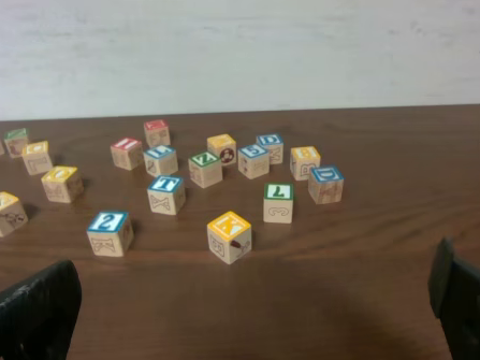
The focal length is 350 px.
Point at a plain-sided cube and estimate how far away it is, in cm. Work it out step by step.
Pixel: (230, 243)
Edge pixels: (218, 217), (242, 256)
Size in the image = sqrt((242 - 218)^2 + (256 - 217)^2) = 46 px
Real size ≈ 4.2 cm
Distance from the camera = focal length * real size / size in the image = 350 * 4.2 / 46 = 32.0 cm
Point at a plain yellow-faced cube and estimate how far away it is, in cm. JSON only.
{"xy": [1, 213], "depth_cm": 34.2}
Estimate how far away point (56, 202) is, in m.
0.40
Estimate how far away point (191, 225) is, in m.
0.36
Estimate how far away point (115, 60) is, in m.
0.56
